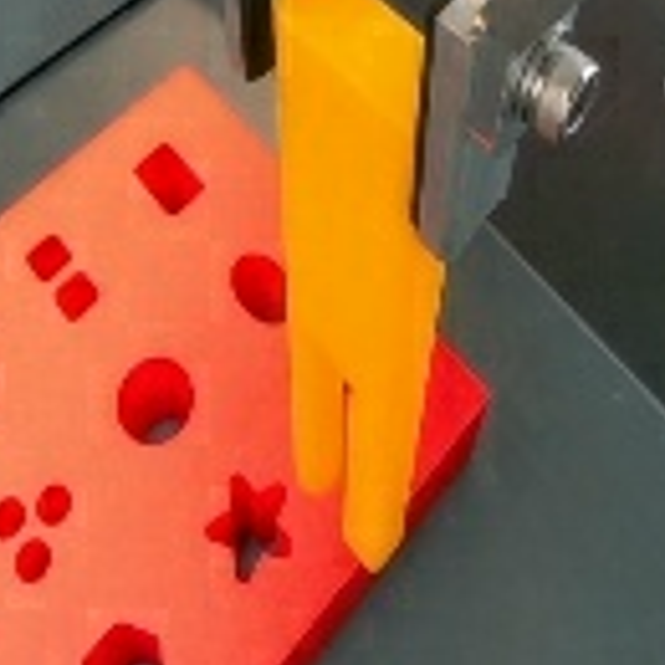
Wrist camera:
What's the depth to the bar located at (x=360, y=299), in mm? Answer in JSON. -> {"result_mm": 170}
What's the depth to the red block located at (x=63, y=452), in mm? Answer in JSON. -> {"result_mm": 361}
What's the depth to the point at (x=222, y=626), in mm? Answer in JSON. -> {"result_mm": 334}
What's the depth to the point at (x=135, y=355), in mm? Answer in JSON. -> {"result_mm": 382}
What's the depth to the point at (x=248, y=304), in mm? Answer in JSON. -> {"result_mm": 427}
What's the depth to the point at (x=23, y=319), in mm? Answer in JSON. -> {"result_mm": 387}
